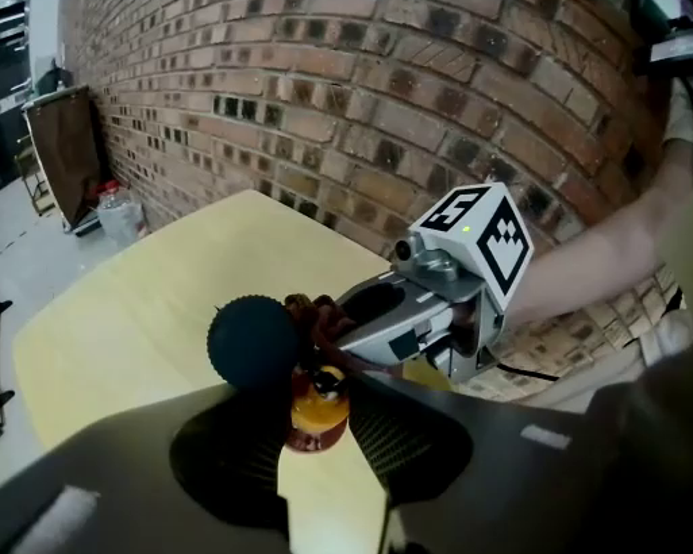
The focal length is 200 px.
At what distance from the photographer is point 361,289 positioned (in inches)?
7.60

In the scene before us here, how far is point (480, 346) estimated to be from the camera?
0.441 feet

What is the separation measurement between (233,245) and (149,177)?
35.93 inches

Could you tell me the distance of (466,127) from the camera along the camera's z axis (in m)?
0.258

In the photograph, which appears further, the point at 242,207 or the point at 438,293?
the point at 242,207

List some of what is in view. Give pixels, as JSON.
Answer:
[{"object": "brick wall", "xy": [354, 72]}]

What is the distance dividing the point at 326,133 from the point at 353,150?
0.210 feet

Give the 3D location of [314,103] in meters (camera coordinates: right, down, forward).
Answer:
(-0.051, -0.327, 0.311)

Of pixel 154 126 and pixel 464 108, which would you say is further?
pixel 154 126

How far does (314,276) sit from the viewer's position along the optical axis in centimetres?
35.2

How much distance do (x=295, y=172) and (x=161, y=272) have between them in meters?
0.337

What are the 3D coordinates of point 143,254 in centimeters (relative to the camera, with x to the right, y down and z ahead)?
(-34.3, -3.9, 24.7)

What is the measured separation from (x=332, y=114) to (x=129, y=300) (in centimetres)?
46.0

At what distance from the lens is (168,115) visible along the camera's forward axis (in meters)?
0.416

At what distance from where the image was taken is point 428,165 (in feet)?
1.040

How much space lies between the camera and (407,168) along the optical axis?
333mm

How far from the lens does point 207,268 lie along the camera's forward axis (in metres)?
0.283
